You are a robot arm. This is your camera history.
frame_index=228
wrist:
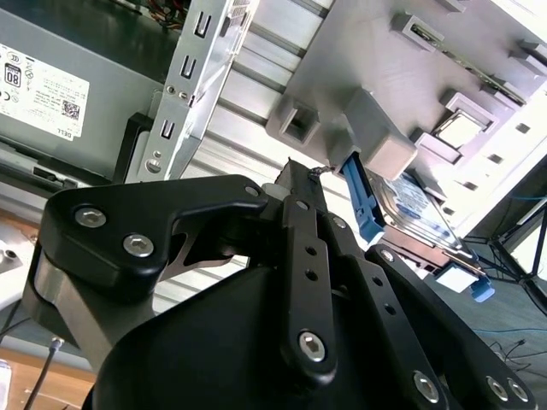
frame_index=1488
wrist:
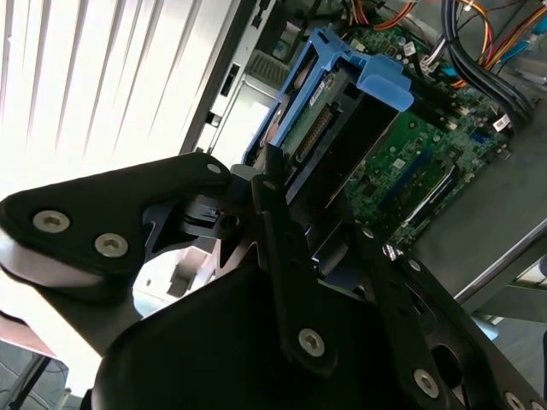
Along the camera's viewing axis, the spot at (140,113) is 455mm out.
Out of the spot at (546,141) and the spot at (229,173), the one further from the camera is the spot at (546,141).
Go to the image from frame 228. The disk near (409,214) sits 276mm from the camera.
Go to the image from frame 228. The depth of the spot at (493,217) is 1354mm.
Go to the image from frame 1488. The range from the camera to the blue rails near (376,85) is 111mm.
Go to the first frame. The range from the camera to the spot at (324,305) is 75mm.
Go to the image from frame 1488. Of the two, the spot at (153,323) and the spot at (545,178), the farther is the spot at (545,178).
